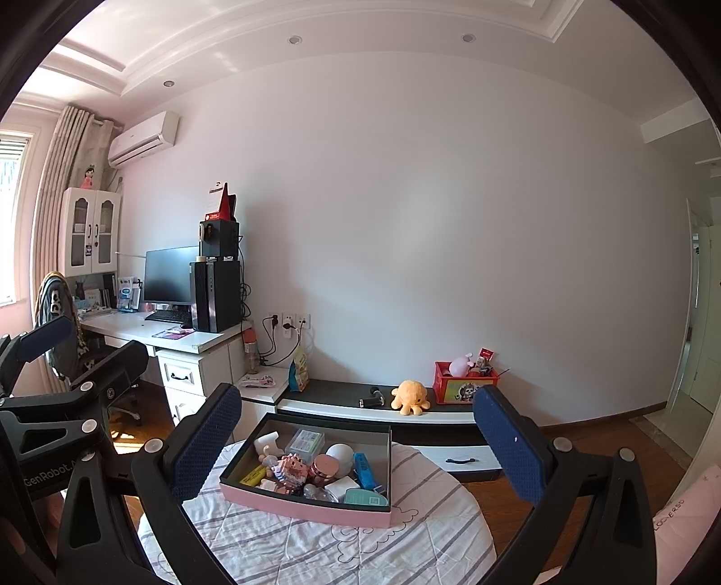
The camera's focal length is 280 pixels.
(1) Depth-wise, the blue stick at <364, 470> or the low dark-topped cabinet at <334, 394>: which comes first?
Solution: The blue stick
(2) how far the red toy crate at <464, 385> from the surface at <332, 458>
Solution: 105 cm
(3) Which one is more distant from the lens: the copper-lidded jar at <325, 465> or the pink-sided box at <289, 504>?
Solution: The copper-lidded jar
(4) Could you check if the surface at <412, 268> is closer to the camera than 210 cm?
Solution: Yes
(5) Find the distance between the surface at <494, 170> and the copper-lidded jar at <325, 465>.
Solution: 162 cm
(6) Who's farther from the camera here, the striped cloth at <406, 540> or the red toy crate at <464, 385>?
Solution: The red toy crate
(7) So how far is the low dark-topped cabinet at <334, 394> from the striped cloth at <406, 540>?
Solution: 113 cm
